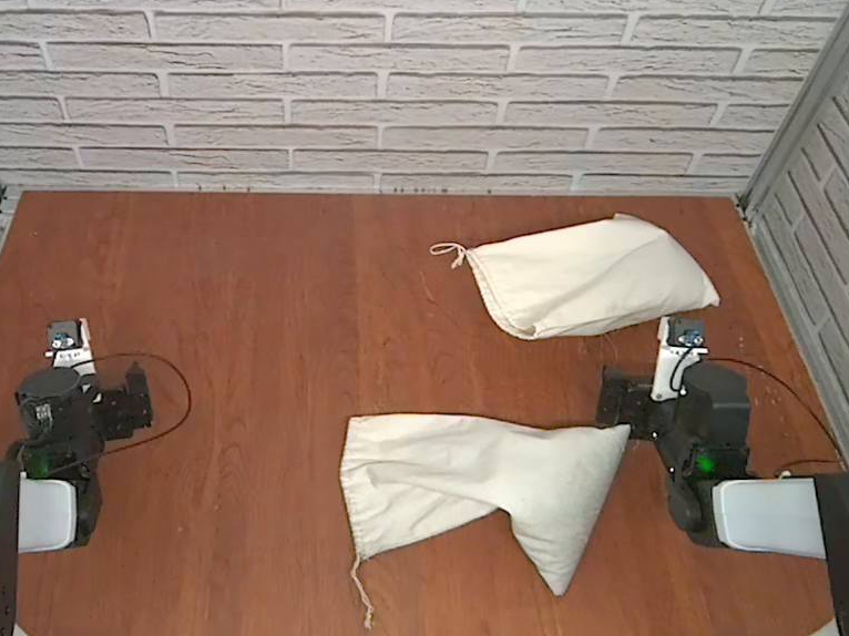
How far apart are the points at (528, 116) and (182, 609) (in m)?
0.795
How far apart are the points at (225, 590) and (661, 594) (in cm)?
46.7
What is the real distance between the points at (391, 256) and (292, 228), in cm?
15.8
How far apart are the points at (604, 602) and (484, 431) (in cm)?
21.5
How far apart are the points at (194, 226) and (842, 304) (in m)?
0.897
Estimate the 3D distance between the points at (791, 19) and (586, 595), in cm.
76.5
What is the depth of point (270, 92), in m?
1.125
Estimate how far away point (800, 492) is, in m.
0.586
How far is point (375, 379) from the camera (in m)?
1.026
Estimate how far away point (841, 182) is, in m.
1.064
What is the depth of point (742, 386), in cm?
75.1
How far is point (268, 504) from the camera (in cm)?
92.2
